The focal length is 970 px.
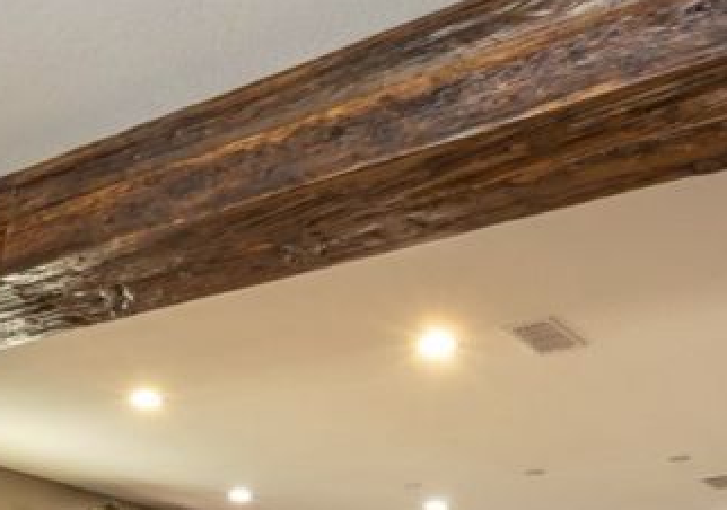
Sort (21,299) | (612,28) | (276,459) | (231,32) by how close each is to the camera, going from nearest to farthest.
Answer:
1. (612,28)
2. (231,32)
3. (21,299)
4. (276,459)

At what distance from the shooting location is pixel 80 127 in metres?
2.59

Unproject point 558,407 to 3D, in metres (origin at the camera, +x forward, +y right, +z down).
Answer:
(4.25, 0.87, 0.68)

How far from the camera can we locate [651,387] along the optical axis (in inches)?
156

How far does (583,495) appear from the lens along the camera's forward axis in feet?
18.9

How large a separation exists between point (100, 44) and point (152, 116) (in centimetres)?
30

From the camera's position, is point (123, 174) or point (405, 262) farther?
point (405, 262)

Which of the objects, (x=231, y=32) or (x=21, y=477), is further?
(x=21, y=477)

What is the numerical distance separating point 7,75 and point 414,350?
1873mm

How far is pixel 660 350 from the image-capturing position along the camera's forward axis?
11.9 ft

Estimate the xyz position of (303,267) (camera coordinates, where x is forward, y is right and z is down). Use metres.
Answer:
(2.47, -0.15, 0.04)

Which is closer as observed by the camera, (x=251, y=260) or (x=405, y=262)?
(x=251, y=260)

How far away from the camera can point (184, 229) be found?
2.33 meters

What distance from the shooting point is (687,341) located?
352 centimetres

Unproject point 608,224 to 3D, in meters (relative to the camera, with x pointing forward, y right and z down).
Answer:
(2.78, 0.70, -0.08)

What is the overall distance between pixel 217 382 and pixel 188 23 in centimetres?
227

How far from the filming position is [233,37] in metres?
2.23

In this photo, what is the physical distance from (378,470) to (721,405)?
2.04m

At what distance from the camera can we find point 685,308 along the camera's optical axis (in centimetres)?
325

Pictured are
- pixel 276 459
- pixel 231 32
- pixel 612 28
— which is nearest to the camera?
pixel 612 28

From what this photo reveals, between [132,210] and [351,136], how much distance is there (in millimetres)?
660

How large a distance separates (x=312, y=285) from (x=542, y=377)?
1.21 metres

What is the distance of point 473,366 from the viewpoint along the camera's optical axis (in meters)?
3.86
